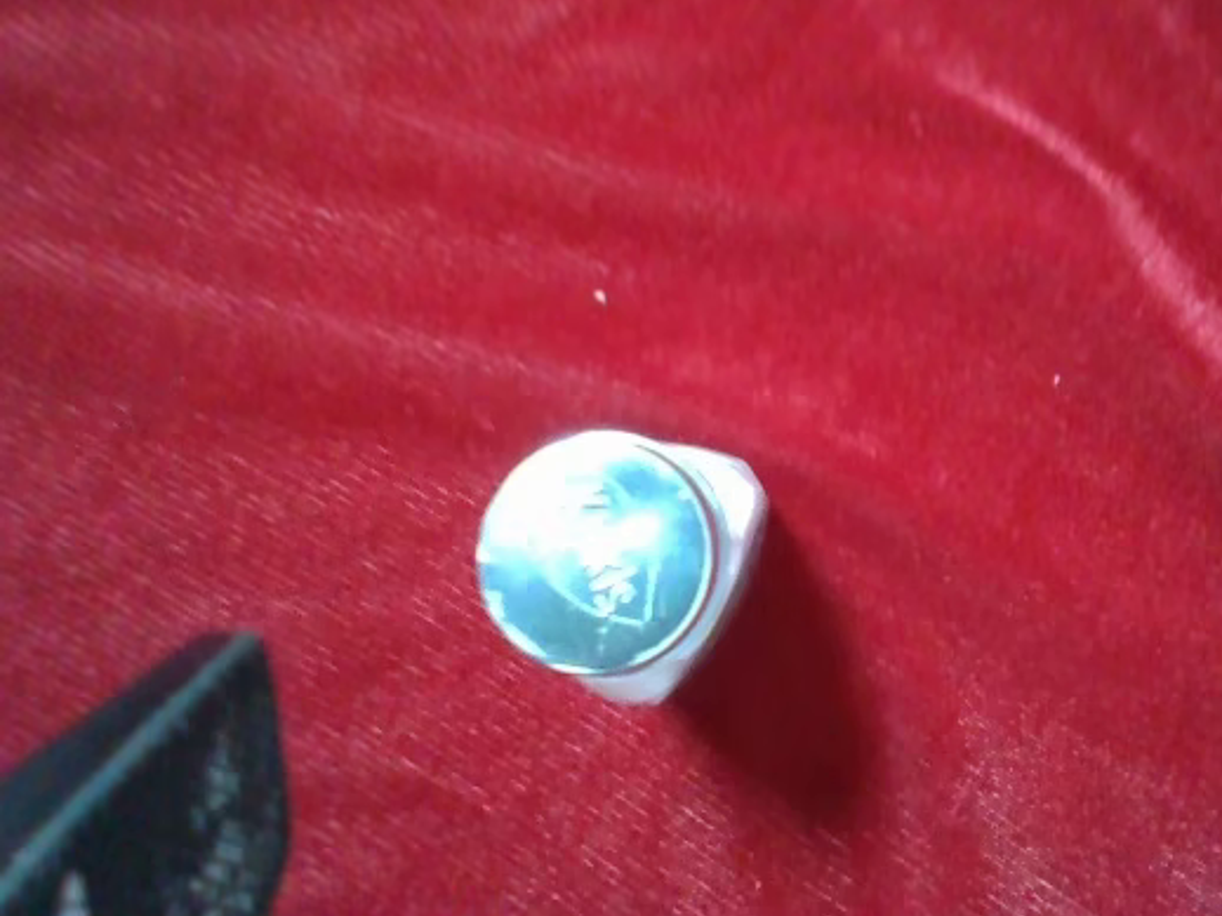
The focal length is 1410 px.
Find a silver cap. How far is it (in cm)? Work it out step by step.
Position in the image: (599, 540)
Edges: (527, 654), (665, 457)
Size in the image = √((665 - 527)² + (654 - 457)²) = 241 px
Real size ≈ 3.1 cm
Distance from the camera = focal length × real size / size in the image = 1410 × 3.1 / 241 = 18.1 cm
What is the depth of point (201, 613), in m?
0.273
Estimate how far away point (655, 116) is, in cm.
28.1
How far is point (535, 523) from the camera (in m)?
0.185
